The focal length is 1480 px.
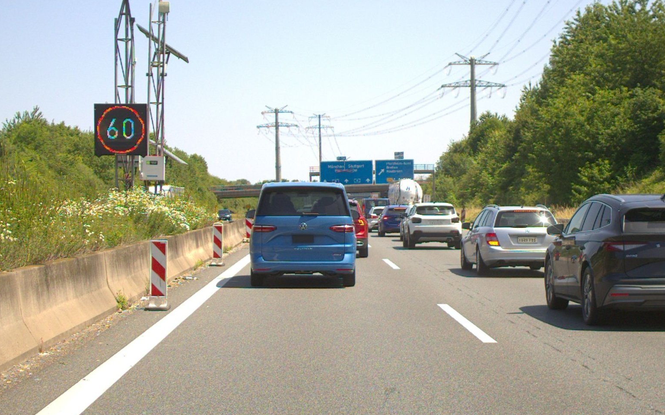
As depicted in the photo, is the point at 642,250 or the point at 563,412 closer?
the point at 563,412

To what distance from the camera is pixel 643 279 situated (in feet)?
55.8

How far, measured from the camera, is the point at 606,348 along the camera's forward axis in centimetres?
1540

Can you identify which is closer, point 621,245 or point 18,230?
point 18,230

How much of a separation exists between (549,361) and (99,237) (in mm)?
9010

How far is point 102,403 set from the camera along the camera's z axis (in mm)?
11119

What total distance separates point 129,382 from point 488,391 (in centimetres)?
301

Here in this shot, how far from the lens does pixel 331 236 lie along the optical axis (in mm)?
25652

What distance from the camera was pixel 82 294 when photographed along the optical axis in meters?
17.6

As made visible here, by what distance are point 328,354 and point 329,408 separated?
12.9ft

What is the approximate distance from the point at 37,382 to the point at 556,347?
18.9 feet

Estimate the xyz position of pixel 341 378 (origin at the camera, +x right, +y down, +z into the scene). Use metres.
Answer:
(0.08, 1.48, 12.83)

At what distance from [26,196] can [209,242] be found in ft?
59.8

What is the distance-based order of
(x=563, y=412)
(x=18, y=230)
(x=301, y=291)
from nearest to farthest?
(x=563, y=412)
(x=18, y=230)
(x=301, y=291)

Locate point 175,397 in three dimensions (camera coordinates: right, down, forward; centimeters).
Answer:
(-121, 145, 1137)

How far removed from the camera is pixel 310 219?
84.3 ft

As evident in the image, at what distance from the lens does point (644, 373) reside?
1315 cm

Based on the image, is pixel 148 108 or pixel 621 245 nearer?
pixel 621 245

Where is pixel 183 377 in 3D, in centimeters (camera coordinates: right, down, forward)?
(-128, 145, 1274)

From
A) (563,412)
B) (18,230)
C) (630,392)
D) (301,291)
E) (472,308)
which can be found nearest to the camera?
(563,412)

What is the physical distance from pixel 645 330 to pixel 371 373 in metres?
5.45

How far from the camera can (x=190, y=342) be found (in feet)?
52.2

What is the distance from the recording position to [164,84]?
121ft
